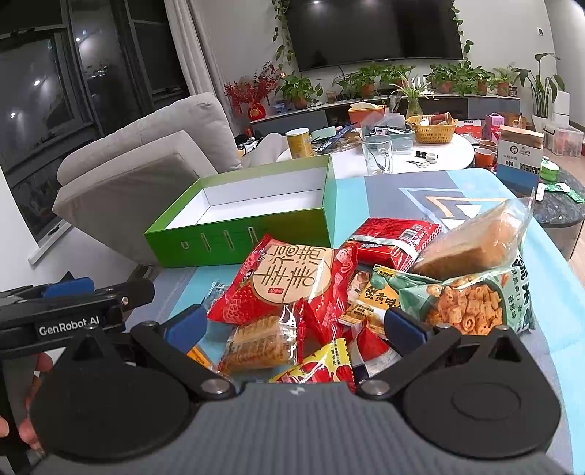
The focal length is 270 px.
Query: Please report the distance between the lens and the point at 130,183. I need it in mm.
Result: ~514 millimetres.
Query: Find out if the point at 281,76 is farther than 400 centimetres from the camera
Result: No.
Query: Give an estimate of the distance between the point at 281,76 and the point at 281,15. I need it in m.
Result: ~0.606 metres.
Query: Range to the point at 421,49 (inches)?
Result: ~69.0 inches.
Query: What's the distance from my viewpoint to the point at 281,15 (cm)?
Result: ~172.9 centimetres.
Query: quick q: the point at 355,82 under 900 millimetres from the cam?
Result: No.
